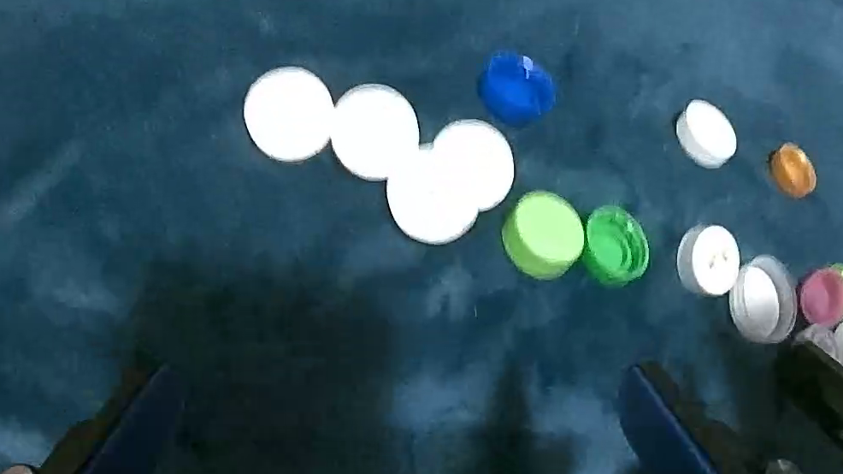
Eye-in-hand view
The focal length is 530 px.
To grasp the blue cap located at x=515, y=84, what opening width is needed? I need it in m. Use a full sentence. Side to side, the width of the blue cap located at x=515, y=84 is about 0.030 meters.
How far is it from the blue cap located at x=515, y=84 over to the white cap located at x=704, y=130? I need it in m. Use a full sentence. The real-world distance between the blue cap located at x=515, y=84 and the white cap located at x=704, y=130 is approximately 0.106 meters.
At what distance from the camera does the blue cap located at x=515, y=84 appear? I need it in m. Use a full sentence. Relative to the camera, the blue cap located at x=515, y=84 sits at a depth of 0.205 meters.
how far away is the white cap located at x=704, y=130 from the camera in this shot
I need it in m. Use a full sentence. The white cap located at x=704, y=130 lies at roughly 0.228 meters from the camera.
